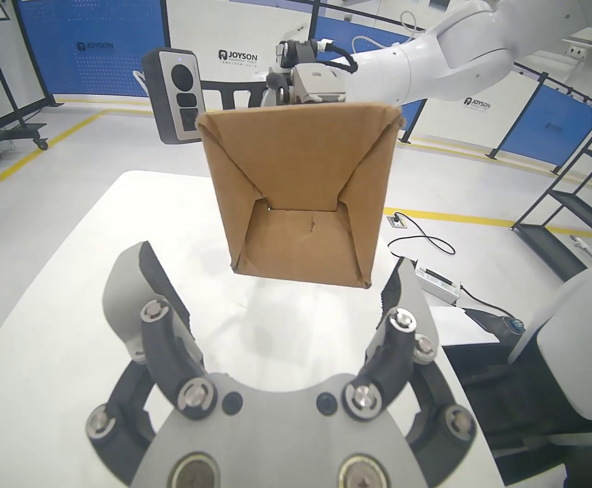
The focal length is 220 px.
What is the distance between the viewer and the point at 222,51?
2.19 m

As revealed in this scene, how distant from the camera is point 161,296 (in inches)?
3.34

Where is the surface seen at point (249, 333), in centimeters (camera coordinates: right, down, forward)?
(-4.3, 11.3, 29.0)

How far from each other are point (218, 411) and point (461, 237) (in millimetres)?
2034

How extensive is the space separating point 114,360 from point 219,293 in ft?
0.47

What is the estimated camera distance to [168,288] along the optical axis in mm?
92

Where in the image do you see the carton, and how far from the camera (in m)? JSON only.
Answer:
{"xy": [300, 185], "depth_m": 0.102}

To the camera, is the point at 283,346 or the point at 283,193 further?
the point at 283,346

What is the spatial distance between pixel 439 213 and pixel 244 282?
199.8 centimetres

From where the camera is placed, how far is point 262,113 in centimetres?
8.1

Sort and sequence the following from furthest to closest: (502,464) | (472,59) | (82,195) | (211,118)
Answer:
1. (82,195)
2. (502,464)
3. (472,59)
4. (211,118)

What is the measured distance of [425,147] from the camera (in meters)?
2.82

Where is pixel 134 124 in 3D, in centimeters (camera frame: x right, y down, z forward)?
(-154.3, -129.4, 221.9)

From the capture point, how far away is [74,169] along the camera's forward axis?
1529 millimetres

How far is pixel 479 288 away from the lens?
125.8cm

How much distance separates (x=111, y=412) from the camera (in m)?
0.06

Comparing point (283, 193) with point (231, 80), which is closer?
point (283, 193)

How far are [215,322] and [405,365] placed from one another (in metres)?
0.27
